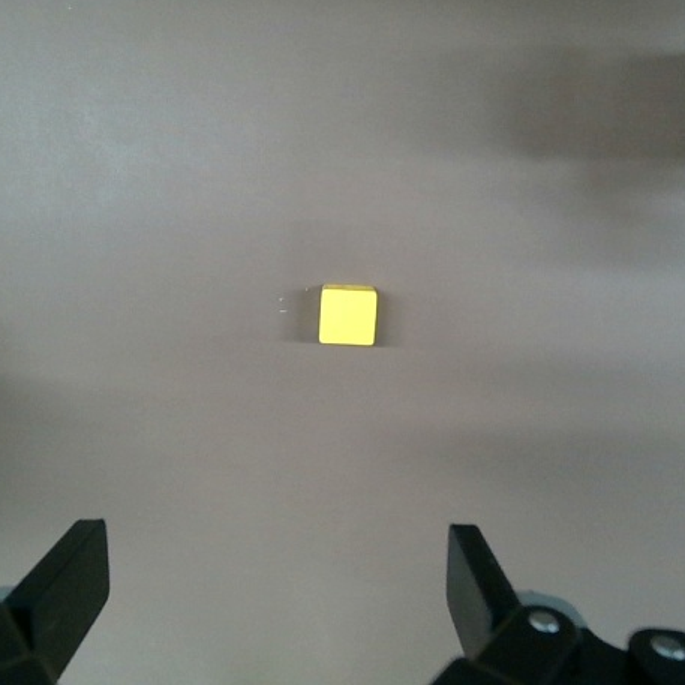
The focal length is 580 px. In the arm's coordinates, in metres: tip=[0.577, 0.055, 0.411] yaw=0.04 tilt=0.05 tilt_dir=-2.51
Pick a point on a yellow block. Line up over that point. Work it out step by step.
Yellow block: pixel (349, 306)
Going straight down, the gripper lands at: (321, 336)
Offset right in the image: about 0.026 m
Offset up in the image: about 0.027 m
Image right, in the arm's axes = (cos(yaw), sin(yaw)) = (cos(0.04), sin(0.04)) = (0.999, 0.040)
Image up, in the arm's axes = (-sin(yaw), cos(yaw)) = (-0.040, 0.999)
Move = offset right * image right + offset up * image up = 0.026 * (0.999, 0.040) + 0.027 * (-0.040, 0.999) = (0.025, 0.028) m
New position = tip + move = (0.577, 0.055) + (0.025, 0.028) = (0.602, 0.083) m
Length of the move = sqrt(0.025^2 + 0.028^2) = 0.038 m
Lined up before the move (within 0.02 m)? 0.038 >= 0.02, so no
